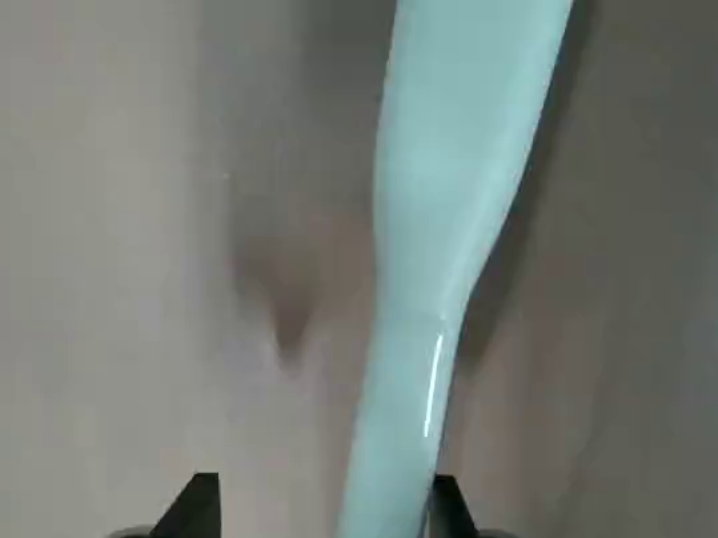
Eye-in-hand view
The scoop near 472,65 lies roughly 123 millimeters from the fingertips.
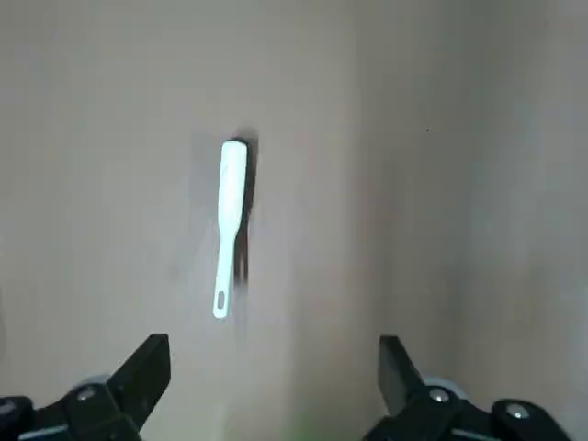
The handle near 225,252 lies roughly 434 millimeters from the fingertips.
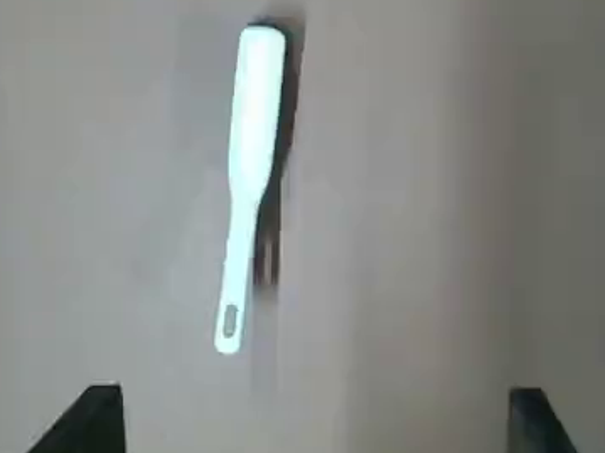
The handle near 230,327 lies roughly 414 millimeters from the fingertips.
